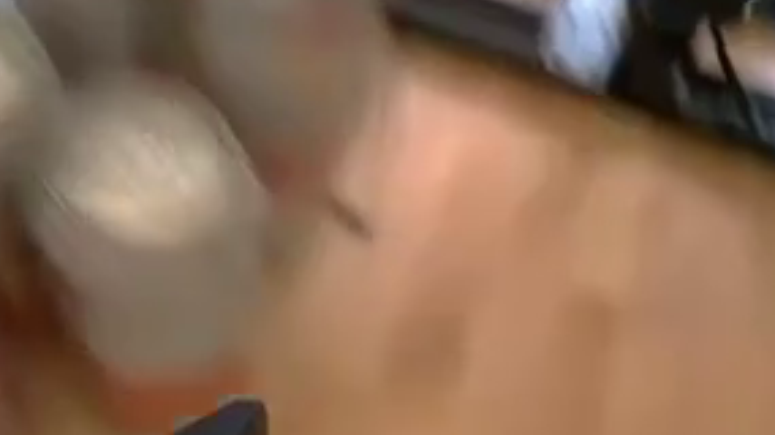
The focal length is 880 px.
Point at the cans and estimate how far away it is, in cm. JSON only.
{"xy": [58, 194], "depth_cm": 24.4}
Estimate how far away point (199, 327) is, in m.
0.276
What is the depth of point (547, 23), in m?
0.732
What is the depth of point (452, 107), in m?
0.671
